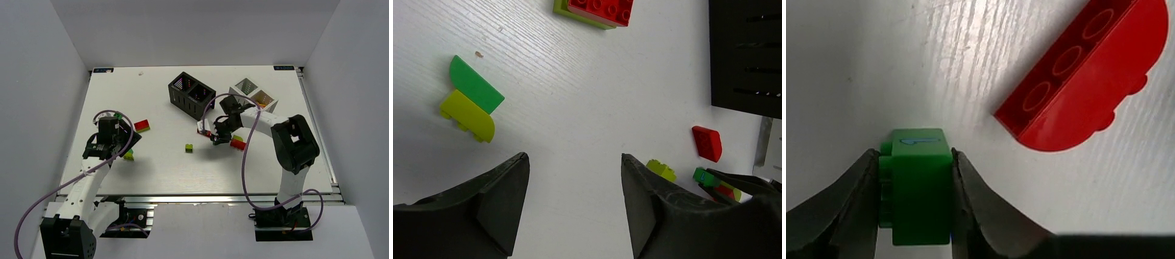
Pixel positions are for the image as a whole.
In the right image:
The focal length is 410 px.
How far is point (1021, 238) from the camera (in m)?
0.073
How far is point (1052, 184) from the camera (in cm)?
17.0
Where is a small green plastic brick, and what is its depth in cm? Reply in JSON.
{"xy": [917, 198], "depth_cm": 13.1}
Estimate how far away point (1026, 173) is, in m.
0.168
